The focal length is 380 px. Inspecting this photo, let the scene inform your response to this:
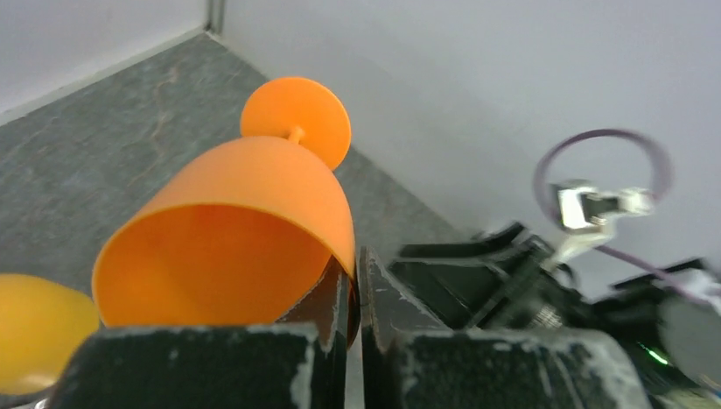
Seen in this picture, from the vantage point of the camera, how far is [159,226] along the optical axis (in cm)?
13.9

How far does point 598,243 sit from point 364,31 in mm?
515

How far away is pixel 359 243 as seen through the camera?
66.9 cm

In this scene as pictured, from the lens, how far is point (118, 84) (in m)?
0.643

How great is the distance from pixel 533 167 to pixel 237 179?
24.68 inches

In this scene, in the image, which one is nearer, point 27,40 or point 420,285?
point 420,285

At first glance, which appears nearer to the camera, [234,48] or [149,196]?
[149,196]

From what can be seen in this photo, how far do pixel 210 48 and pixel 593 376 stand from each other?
0.859 meters

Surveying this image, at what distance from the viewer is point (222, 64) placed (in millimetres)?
749

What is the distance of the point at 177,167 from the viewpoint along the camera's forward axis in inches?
24.03

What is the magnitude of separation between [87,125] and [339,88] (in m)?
0.431

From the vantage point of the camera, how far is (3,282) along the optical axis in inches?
10.22

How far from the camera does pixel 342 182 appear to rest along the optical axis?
0.722m

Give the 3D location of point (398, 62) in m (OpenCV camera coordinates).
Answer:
(0.066, -0.244, 0.650)

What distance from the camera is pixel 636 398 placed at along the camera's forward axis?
1.18 inches

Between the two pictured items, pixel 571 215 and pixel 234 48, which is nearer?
pixel 571 215

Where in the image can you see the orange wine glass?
(249, 196)

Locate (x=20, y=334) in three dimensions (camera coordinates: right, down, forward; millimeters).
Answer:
(-222, 85, 246)
